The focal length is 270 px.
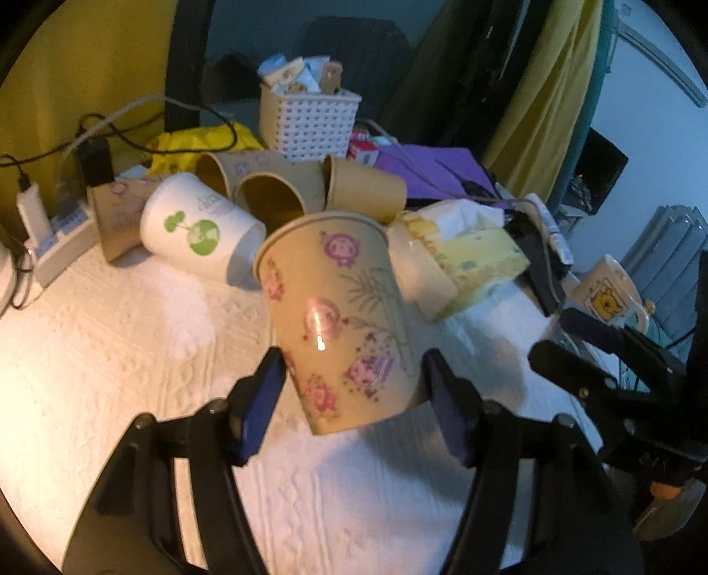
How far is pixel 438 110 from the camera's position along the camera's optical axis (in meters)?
0.74

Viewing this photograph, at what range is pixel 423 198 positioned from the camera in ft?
0.98

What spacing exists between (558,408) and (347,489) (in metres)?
0.20

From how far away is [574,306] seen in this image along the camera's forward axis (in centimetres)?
24.7

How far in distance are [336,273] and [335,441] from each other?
0.10 metres

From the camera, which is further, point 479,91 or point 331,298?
point 479,91

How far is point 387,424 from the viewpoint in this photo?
15.4 cm

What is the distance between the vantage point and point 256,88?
0.33m

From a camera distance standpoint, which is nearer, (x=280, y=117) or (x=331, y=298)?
(x=331, y=298)

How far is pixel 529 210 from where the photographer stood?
0.32 m

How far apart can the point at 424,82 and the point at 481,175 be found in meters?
0.56

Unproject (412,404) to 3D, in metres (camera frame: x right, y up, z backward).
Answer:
(0.023, -0.044, -0.092)

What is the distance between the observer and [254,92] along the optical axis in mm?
328

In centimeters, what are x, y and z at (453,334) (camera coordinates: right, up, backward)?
(8.5, -4.0, -21.1)

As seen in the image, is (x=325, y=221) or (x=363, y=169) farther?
(x=363, y=169)

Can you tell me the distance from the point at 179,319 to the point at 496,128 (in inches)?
36.88

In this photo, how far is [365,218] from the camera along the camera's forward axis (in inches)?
4.51

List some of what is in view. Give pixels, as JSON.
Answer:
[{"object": "white cloth", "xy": [111, 354]}]
